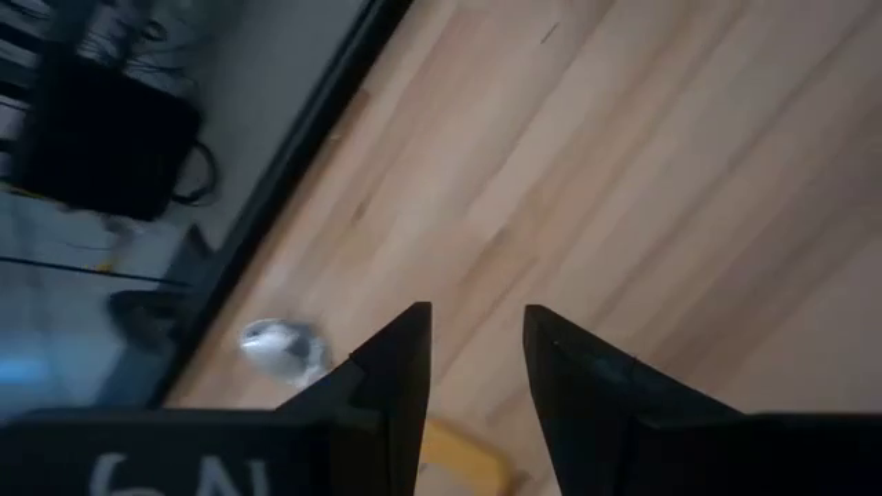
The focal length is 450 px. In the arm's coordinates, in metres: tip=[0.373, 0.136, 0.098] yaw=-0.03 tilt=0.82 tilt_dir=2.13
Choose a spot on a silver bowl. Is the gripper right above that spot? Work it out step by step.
Silver bowl: at (277, 349)
Where the gripper would land: (591, 357)
Offset right in the image ≈ -0.196 m
Offset up in the image ≈ 0.012 m
Image right, in the arm's axes = (cos(yaw), sin(yaw)) = (cos(-0.03), sin(-0.03)) = (1.000, -0.030)
Image up, in the arm's axes = (-sin(yaw), cos(yaw)) = (0.030, 1.000)
Move = offset right × image right + offset up × image up = -0.196 × (1.000, -0.030) + 0.012 × (0.030, 1.000) = (-0.196, 0.018) m
Goal = tip + move = (0.373, 0.136) + (-0.196, 0.018) = (0.177, 0.154) m
Length of the move = √((-0.196)² + 0.018²) = 0.197 m
Lined up (within 0.02 m)? 0.197 ≥ 0.02, so no
